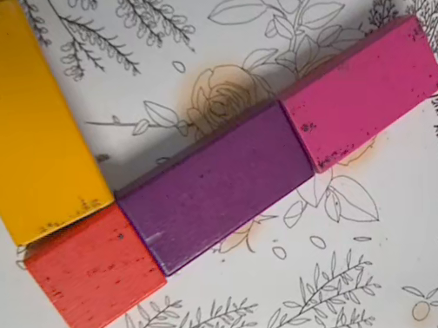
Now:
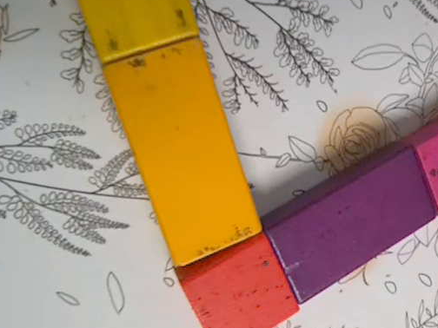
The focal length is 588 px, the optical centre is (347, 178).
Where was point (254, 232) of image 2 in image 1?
[104, 203]
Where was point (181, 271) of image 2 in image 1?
[26, 251]
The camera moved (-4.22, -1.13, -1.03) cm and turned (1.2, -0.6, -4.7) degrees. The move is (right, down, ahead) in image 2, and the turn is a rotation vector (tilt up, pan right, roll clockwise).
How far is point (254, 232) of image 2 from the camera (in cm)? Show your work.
Same point in image 1: (104, 203)
Lens distortion: small
Without the rotation = (104, 203) rotated by (-1.2, 0.6, 4.7) degrees = (109, 196)
Disparity in x = 109 - 254 = -145 px
Pixels from centre = 109 - 347 = -238 px
Depth = (focal length * move right - pixels from centre * move ahead) / disparity = (588 * (-4.22) - (-238) * (-1.03)) / (-145) = (-2481.36 - 245.14) / (-145) = -2726.5 / (-145) = 18.8 cm
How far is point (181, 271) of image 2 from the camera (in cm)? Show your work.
Same point in image 1: (26, 251)
Lens distortion: small, but non-square pixels can throw off triangulation
Depth by eye ~ 18.6 cm
